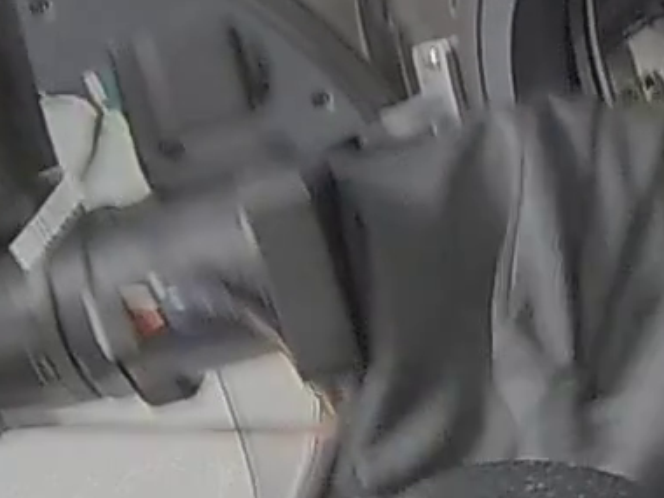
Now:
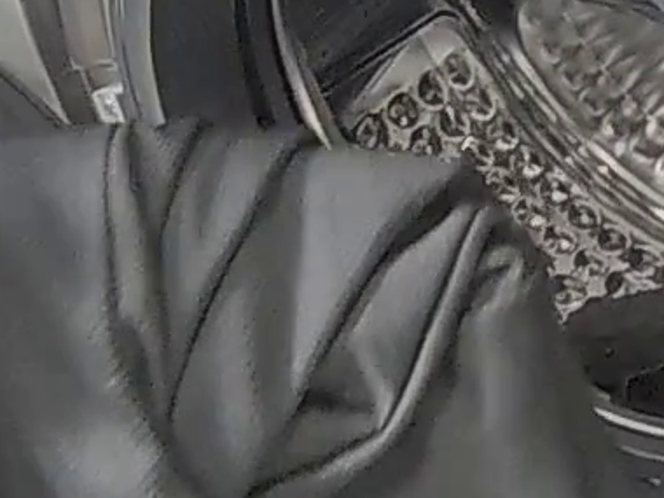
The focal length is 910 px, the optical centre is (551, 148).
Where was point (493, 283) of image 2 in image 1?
moved
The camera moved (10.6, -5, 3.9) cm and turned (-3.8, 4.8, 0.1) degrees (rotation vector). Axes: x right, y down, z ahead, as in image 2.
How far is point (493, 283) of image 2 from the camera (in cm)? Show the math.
Same point in image 1: it moved, so can't triangulate
Depth ≈ 21.3 cm
